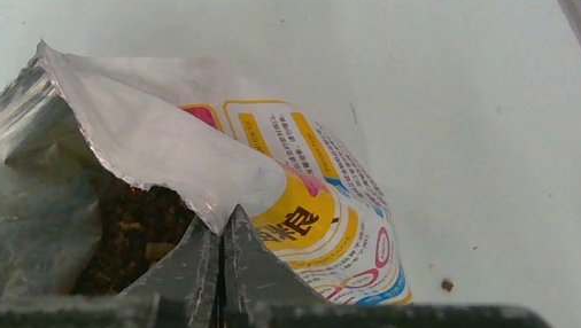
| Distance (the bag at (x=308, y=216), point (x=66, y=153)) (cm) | 13 |
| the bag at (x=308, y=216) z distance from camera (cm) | 18 |
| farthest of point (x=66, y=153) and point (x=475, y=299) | point (x=475, y=299) |
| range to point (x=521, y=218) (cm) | 46 |
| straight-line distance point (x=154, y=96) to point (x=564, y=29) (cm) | 53 |
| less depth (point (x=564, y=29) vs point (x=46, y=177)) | point (x=46, y=177) |
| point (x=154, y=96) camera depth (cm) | 18 |
